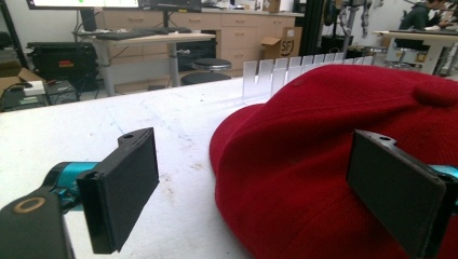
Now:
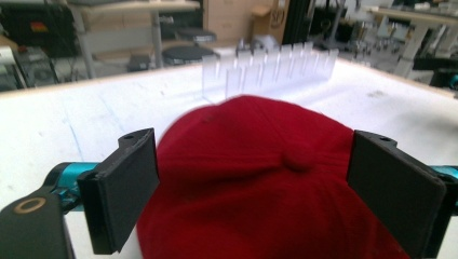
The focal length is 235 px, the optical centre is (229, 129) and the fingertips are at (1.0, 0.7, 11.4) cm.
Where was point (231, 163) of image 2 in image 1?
[351, 110]
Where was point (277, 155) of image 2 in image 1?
[406, 96]
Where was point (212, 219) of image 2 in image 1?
[336, 172]
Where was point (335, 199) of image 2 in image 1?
out of view
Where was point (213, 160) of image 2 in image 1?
[326, 110]
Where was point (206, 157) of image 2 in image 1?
[316, 109]
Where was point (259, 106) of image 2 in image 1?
[355, 67]
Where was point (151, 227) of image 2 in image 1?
[250, 195]
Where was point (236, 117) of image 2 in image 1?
[336, 74]
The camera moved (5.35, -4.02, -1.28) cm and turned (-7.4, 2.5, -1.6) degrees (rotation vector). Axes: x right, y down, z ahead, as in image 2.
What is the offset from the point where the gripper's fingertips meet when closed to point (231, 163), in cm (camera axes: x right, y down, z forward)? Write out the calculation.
In image 1: (351, 110)
Lens distortion: small
With the camera's turn undone = (351, 110) rotated by (7.4, -2.5, 1.6) degrees = (341, 83)
Disparity in x = 341 - 231 = 110 px
Pixels from centre = 341 - 229 = 112 px
Depth = (focal length * move right - pixels from centre * move ahead) / disparity = (235 * 5.35 - 112 * (-1.28)) / 110 = (1257.25 - (-143.36)) / 110 = 1400.61 / 110 = 12.7 cm
Right of the camera = (x - centre x) * depth / focal length = (231 - 229) * 12.7 / 235 = 0.1 cm
Down from the camera = (y - centre y) * depth / focal length = (163 - 129) * 12.7 / 235 = 1.8 cm
From the fingertips = (right, down, depth) - fingertips = (0.1, 1.8, 12.7) - (1.0, 0.7, 11.4) = (-0.9, 1.1, 1.3) cm
Between the fingers? maybe
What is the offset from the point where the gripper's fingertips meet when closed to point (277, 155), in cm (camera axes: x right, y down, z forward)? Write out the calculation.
In image 1: (406, 96)
Lens distortion: small
With the camera's turn undone = (406, 96) rotated by (7.4, -2.5, 1.6) degrees = (396, 71)
Disparity in x = 396 - 277 = 119 px
Pixels from centre = 396 - 229 = 167 px
Depth = (focal length * move right - pixels from centre * move ahead) / disparity = (235 * 5.35 - 167 * (-1.28)) / 119 = (1257.25 - (-213.76)) / 119 = 1471.01 / 119 = 12.4 cm
Right of the camera = (x - centre x) * depth / focal length = (277 - 229) * 12.4 / 235 = 2.5 cm
Down from the camera = (y - centre y) * depth / focal length = (155 - 129) * 12.4 / 235 = 1.4 cm
From the fingertips = (right, down, depth) - fingertips = (2.5, 1.4, 12.4) - (1.0, 0.7, 11.4) = (1.5, 0.7, 1.0) cm
Between the fingers? maybe
